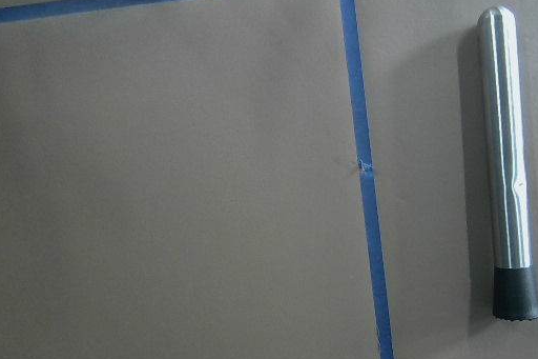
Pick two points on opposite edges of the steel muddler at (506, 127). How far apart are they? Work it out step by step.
True size ≈ 20.8 cm
Edges: (500, 6), (517, 320)
Apparent size = √((517 - 500)² + (320 - 6)²) = 314 px
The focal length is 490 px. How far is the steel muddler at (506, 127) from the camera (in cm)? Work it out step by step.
Distance = focal length · true size / apparent size = 490 · 20.8 / 314 = 32.5 cm
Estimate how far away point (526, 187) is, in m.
0.345
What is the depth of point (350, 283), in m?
0.351
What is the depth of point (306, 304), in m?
0.352
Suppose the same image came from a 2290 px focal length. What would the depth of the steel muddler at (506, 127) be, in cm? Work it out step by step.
Distance = focal length · true size / apparent size = 2290 · 20.8 / 314 = 151.7 cm
